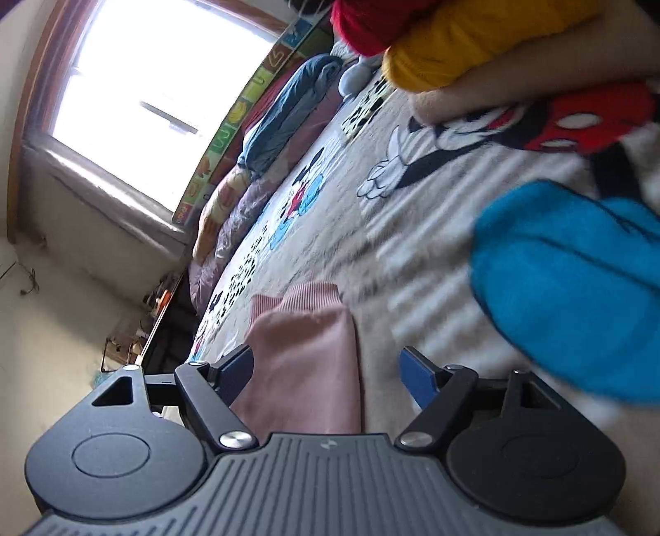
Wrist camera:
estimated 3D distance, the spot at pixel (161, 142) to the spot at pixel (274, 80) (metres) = 0.8
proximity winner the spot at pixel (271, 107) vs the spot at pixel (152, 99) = spot at pixel (271, 107)
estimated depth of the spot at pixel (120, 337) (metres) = 1.9
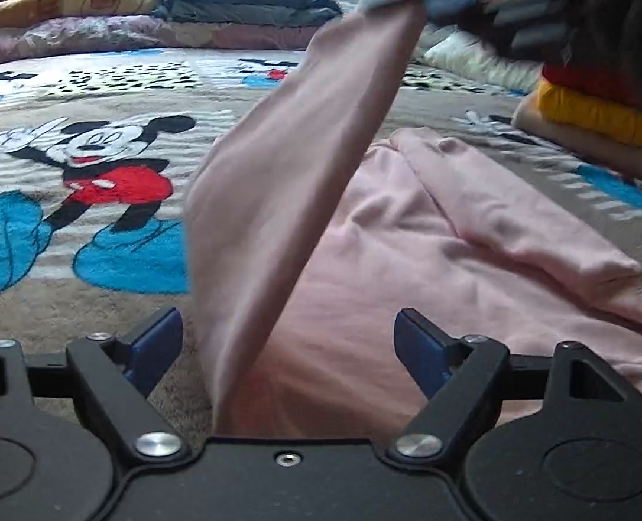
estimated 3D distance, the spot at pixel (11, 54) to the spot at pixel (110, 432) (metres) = 1.3
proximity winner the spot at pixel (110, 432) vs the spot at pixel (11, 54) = spot at pixel (110, 432)
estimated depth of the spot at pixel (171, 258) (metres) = 0.2
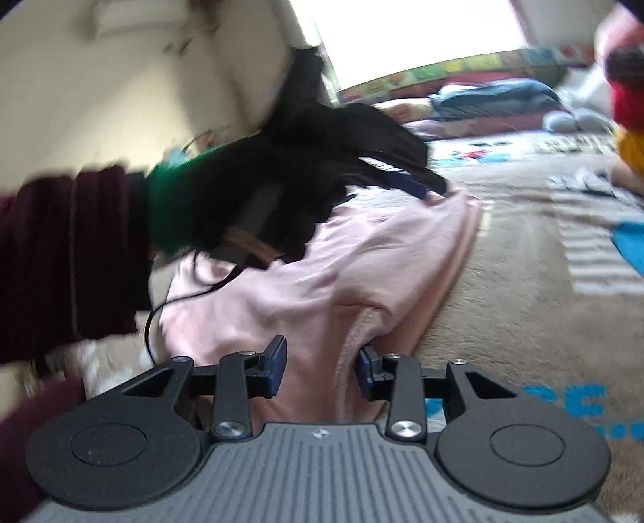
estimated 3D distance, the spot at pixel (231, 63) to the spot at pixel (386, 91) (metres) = 1.4
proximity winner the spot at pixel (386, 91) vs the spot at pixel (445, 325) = spot at pixel (445, 325)
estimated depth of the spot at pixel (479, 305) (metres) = 0.2
